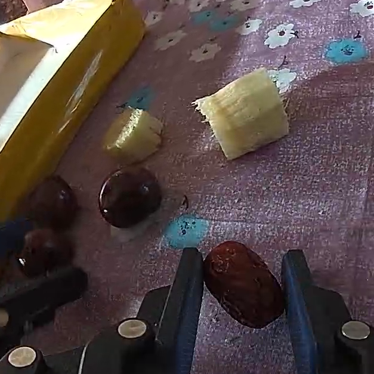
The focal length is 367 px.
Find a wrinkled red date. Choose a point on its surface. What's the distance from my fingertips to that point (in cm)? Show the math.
Where the fingertips would meet: pixel (241, 265), depth ≈ 12.9 cm
Wrinkled red date: pixel (244, 283), depth ≈ 10.5 cm
Forward = object depth − fingertip depth = 10.5 − 12.9 = -2.4 cm
Right of the fingertips ≈ 0.1 cm
Down from the fingertips ≈ -0.1 cm
Straight-line distance = √(forward² + right² + down²) = √((-2.4)² + 0.1² + (-0.1)²) = 2.4 cm
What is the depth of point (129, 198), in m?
0.151
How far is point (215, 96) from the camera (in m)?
0.153
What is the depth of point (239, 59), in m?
0.205
